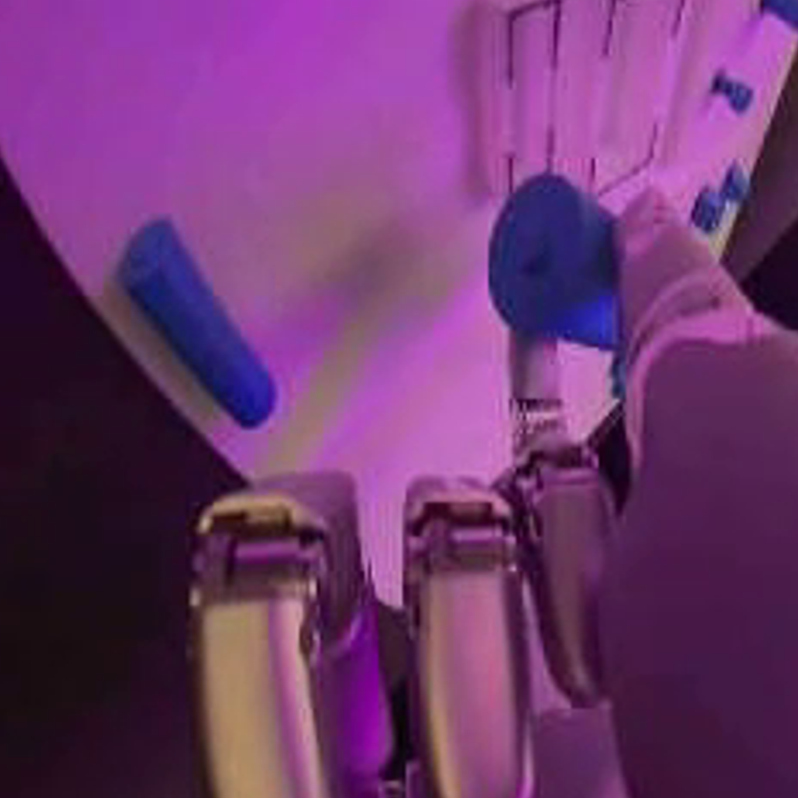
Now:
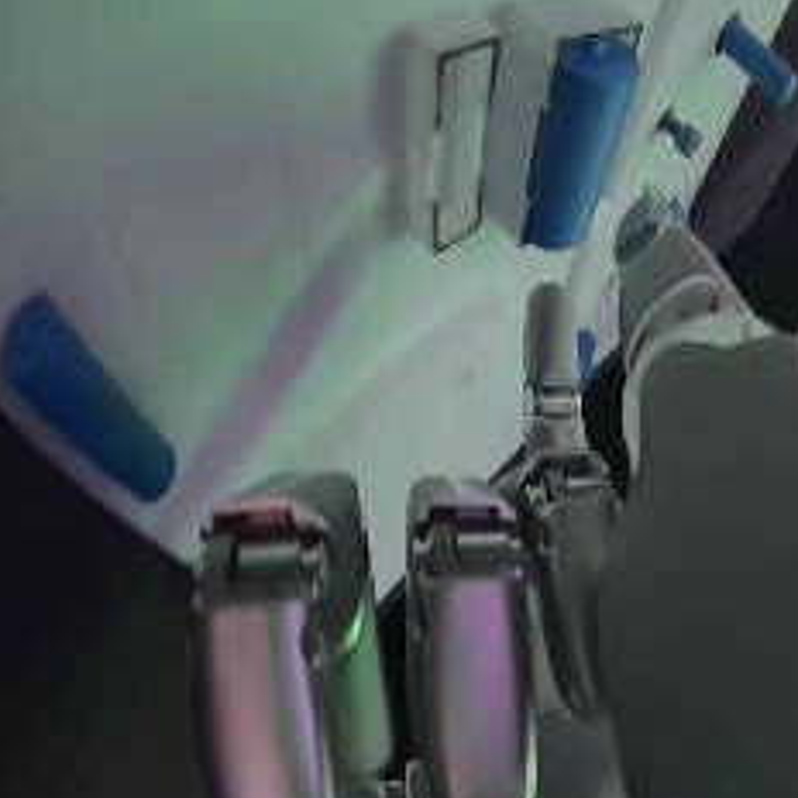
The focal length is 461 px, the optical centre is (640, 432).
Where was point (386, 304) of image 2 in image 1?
[470, 253]
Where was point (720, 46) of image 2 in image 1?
[764, 4]
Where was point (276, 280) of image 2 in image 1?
[372, 223]
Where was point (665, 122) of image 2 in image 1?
[718, 82]
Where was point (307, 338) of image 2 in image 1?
[400, 282]
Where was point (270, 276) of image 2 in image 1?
[366, 219]
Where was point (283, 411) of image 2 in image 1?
[378, 352]
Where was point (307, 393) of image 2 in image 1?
[399, 337]
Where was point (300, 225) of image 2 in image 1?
[393, 172]
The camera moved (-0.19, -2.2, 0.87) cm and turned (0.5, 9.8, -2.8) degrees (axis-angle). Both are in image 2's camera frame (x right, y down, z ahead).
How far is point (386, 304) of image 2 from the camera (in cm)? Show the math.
In image 1: (470, 253)
Lens distortion: too large to triangulate
Depth by eye ≈ 14.3 cm
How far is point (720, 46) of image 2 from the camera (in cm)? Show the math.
In image 1: (764, 4)
Lens distortion: too large to triangulate
Depth by eye ≈ 20.0 cm
